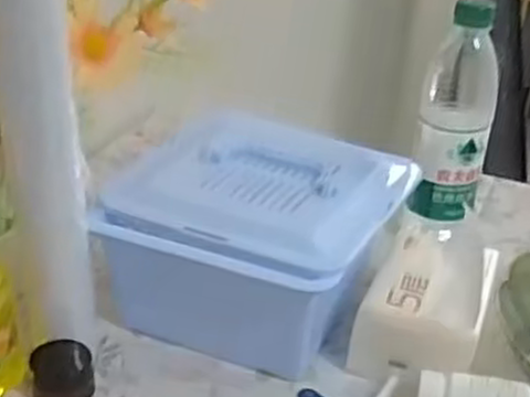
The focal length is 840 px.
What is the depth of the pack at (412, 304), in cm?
66.2
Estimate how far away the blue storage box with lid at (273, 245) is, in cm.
68.0
